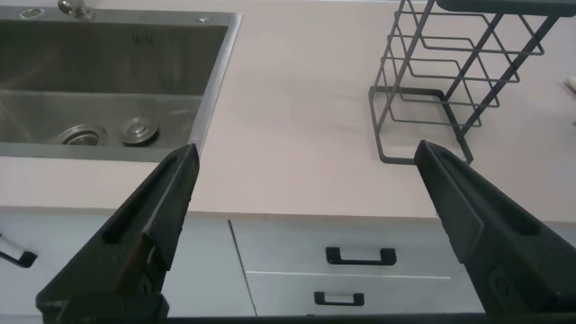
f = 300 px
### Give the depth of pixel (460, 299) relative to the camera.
640 mm

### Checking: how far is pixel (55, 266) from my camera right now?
520 mm

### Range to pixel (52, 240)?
428 mm

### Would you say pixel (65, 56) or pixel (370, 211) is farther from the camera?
pixel (65, 56)

